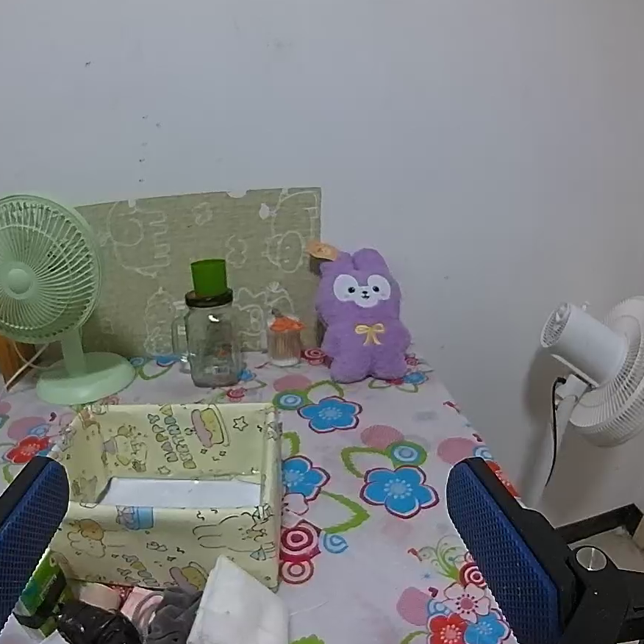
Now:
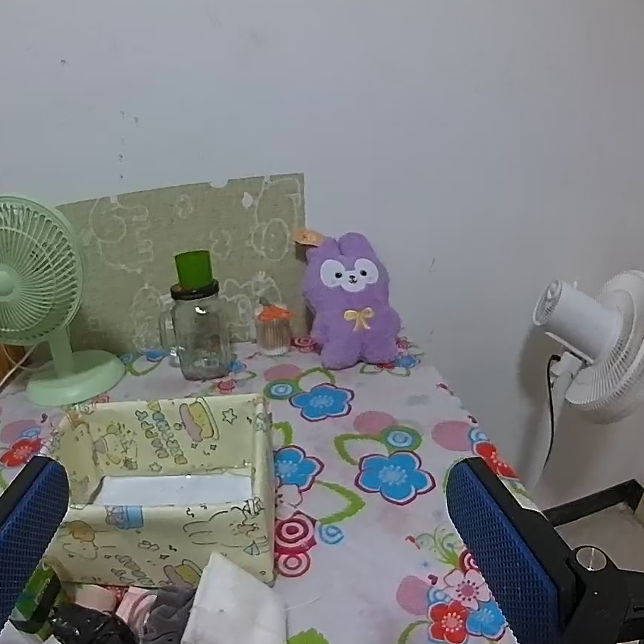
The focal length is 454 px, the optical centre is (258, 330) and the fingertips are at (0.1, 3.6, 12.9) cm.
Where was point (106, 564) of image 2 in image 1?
[112, 564]
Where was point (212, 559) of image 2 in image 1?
[219, 562]
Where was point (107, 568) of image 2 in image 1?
[113, 567]
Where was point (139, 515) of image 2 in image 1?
[149, 516]
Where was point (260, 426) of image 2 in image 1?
[271, 435]
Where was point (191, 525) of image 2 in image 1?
[201, 528]
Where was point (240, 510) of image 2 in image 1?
[249, 515]
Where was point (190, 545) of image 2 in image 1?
[198, 547]
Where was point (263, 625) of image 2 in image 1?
[267, 628]
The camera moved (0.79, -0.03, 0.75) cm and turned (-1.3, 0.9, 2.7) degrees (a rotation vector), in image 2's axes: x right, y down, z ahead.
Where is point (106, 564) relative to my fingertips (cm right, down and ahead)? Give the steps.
In image 1: (112, 564)
Lens distortion: too large to triangulate
Estimated depth ≈ 30.5 cm
Right of the camera ≈ -11.8 cm
Down from the camera ≈ 18.2 cm
Offset = (right, down, depth) - fingertips = (-11.8, 18.2, 30.5) - (0.1, 3.6, 12.9) = (-11.9, 14.6, 17.6) cm
If I closed now, would that point be between the fingertips? no
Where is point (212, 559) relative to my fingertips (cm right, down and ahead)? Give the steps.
In image 1: (219, 562)
Lens distortion: too large to triangulate
Estimated depth ≈ 28.9 cm
Right of the camera ≈ -3.2 cm
Down from the camera ≈ 16.1 cm
Offset = (right, down, depth) - fingertips = (-3.2, 16.1, 28.9) - (0.1, 3.6, 12.9) = (-3.3, 12.5, 16.0) cm
If I closed now, would that point be between the fingertips? no
